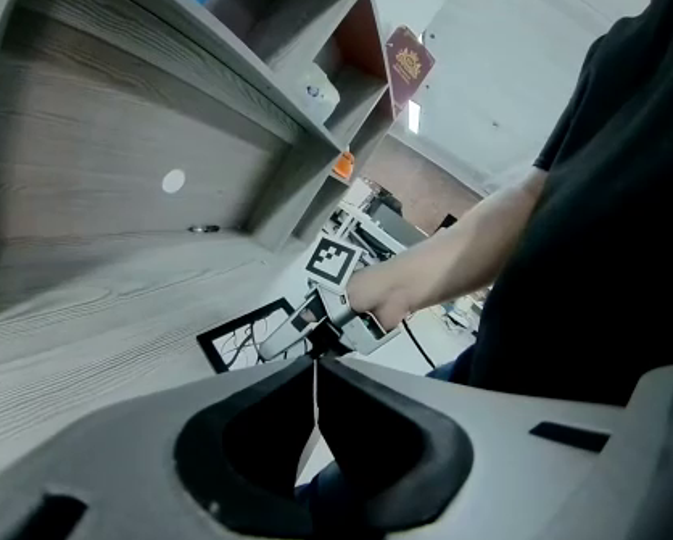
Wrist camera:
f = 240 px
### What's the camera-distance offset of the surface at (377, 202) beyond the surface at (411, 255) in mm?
2828 mm

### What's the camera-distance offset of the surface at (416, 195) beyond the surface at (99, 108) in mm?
4652 mm

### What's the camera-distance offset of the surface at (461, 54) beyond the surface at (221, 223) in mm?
1392 mm

